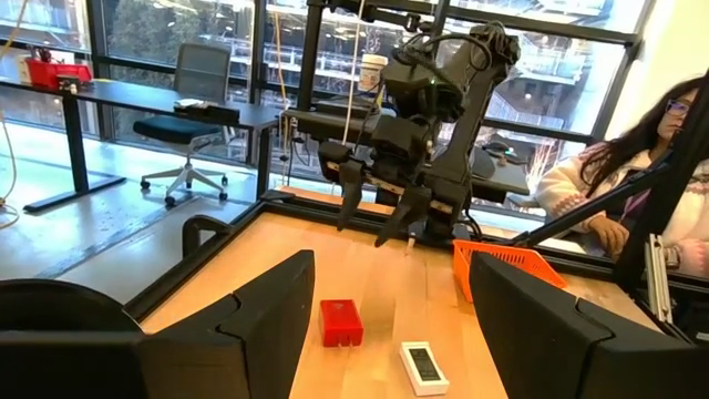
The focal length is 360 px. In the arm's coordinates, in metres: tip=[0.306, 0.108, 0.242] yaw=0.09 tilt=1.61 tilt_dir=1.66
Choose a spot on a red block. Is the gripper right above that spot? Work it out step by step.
Red block: at (340, 321)
Going straight down, the gripper lands: below the image
Offset right in the image ≈ 0.003 m
Offset up in the image ≈ 0.270 m
Image right, in the arm's axes = (cos(yaw), sin(yaw)) = (cos(0.09), sin(0.09)) = (0.996, 0.090)
Image up, in the arm's axes = (-sin(yaw), cos(yaw)) = (-0.090, 0.996)
Move = offset right · image right + offset up · image up = 0.003 · (0.996, 0.090) + 0.270 · (-0.090, 0.996) = (-0.021, 0.269) m
Target = tip + move = (0.306, 0.108) + (-0.021, 0.269) = (0.285, 0.377) m
Distance to move = √((-0.021)² + 0.269²) = 0.270 m
Lined up (within 0.02 m)? 0.270 ≥ 0.02, so no
